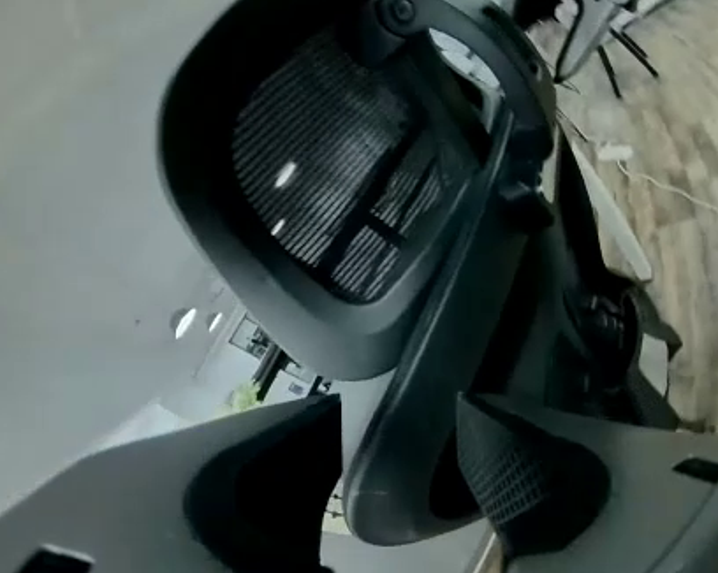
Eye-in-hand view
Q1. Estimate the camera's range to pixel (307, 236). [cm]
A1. About 14.4 cm.

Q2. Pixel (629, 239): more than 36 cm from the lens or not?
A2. yes

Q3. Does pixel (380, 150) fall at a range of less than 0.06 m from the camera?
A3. no

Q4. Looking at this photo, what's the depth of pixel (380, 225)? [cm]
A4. It's 15.3 cm away.

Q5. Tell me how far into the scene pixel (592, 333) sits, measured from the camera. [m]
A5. It's roughly 0.317 m from the lens.

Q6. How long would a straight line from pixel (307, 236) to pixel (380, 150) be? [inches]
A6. approx 2.6 in

